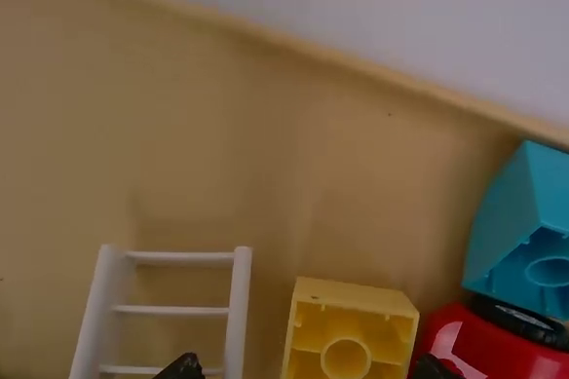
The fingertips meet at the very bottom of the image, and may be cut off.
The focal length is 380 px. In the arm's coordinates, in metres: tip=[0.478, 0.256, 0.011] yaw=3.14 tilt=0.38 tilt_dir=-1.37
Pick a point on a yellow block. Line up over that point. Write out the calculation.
Yellow block: at (351, 331)
Spot straight below the gripper: (308, 364)
Gap right in the picture ≈ 0.011 m
Gap up in the picture ≈ 0.010 m
Picture right, in the arm's axes = (cos(yaw), sin(yaw)) = (cos(3.14), sin(3.14)) = (-1.000, 0.002)
Picture up, in the arm's axes = (-sin(yaw), cos(yaw)) = (-0.002, -1.000)
Move = gap right · picture right + gap up · picture up = 0.011 · (-1.000, 0.002) + 0.010 · (-0.002, -1.000) = (-0.011, -0.010) m
Target = tip + move = (0.478, 0.256) + (-0.011, -0.010) = (0.467, 0.246) m
Length of the move = √((-0.011)² + (-0.010)²) = 0.015 m
Already lined up (within 0.02 m)? 0.015 < 0.02, so yes
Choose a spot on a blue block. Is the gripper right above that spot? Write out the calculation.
Blue block: at (537, 253)
Spot straight below the gripper: (308, 364)
Gap right in the picture ≈ 0.058 m
Gap up in the picture ≈ 0.030 m
Picture right, in the arm's axes = (cos(yaw), sin(yaw)) = (cos(3.14), sin(3.14)) = (-1.000, 0.002)
Picture up, in the arm's axes = (-sin(yaw), cos(yaw)) = (-0.002, -1.000)
Move = gap right · picture right + gap up · picture up = 0.058 · (-1.000, 0.002) + 0.030 · (-0.002, -1.000) = (-0.058, -0.030) m
Target = tip + move = (0.478, 0.256) + (-0.058, -0.030) = (0.420, 0.226) m
Length of the move = √((-0.058)² + (-0.030)²) = 0.065 m
Lined up (within 0.02 m)? 0.065 ≥ 0.02, so no
